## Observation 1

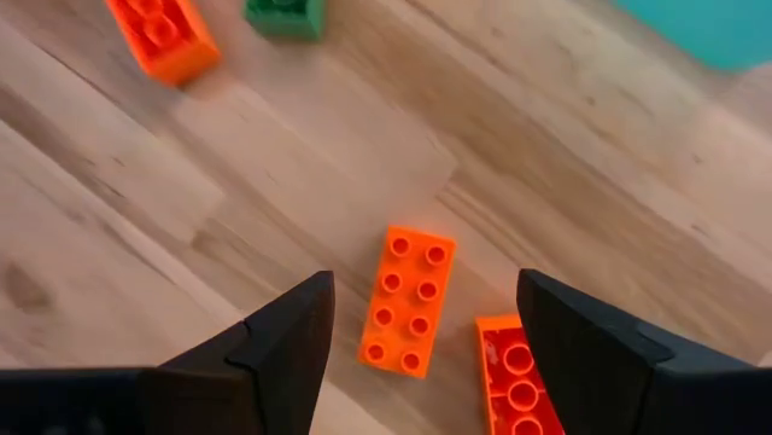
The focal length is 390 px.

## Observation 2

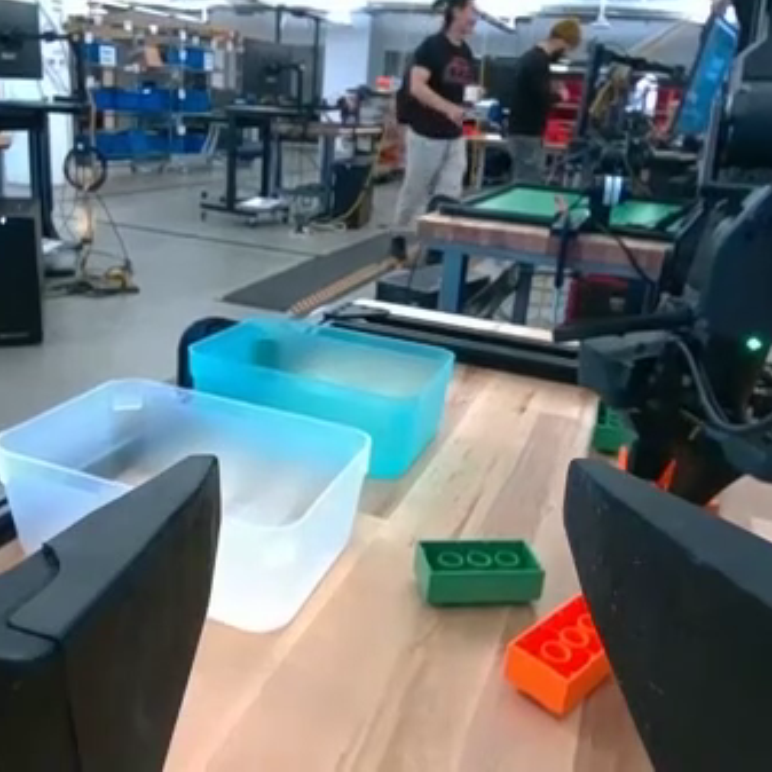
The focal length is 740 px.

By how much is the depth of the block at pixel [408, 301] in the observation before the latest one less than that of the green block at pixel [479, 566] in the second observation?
22.0 cm
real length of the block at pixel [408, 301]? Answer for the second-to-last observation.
6.4 cm
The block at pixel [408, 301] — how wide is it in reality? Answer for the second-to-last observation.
3.2 cm
